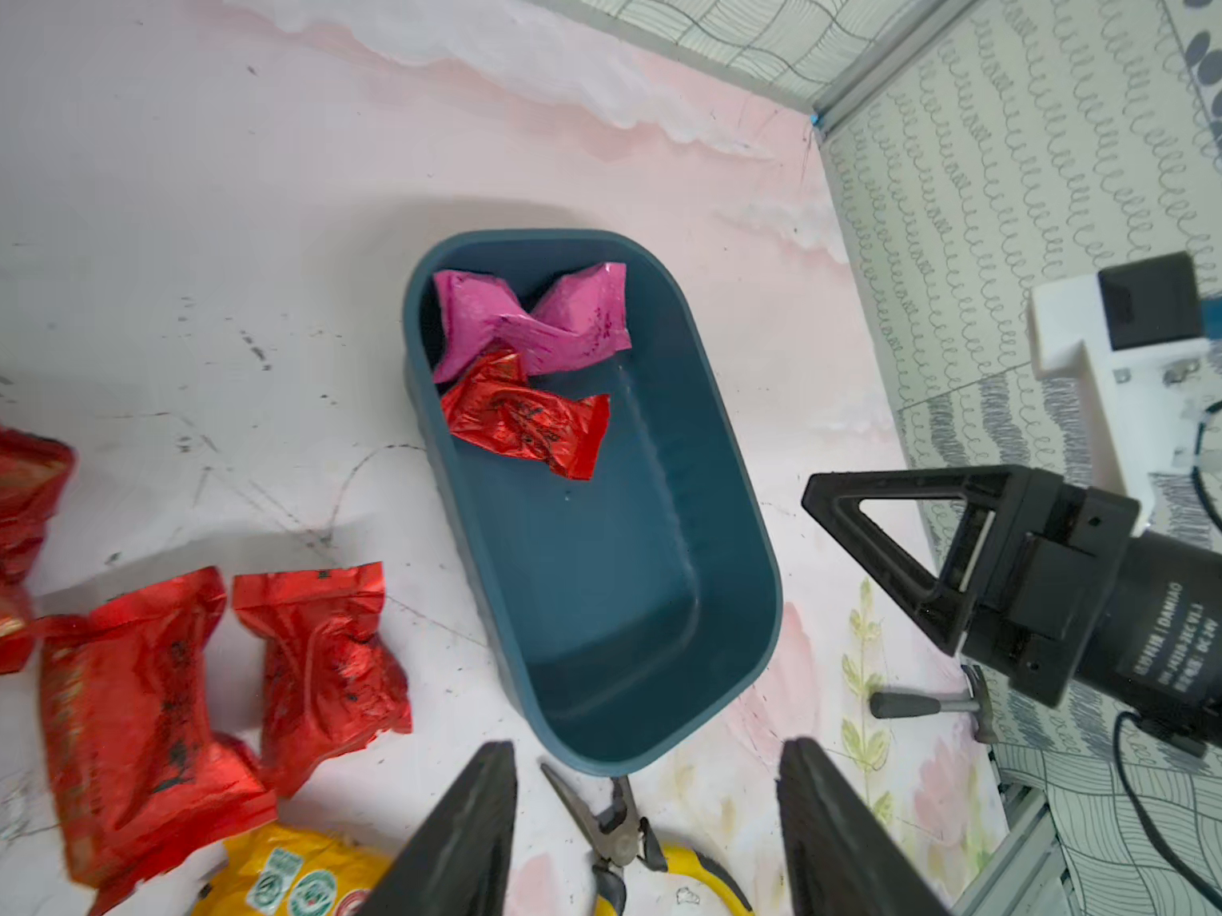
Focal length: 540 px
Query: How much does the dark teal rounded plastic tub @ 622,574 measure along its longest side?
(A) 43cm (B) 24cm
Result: (B)
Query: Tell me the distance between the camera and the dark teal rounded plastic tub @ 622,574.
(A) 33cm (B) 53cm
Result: (A)
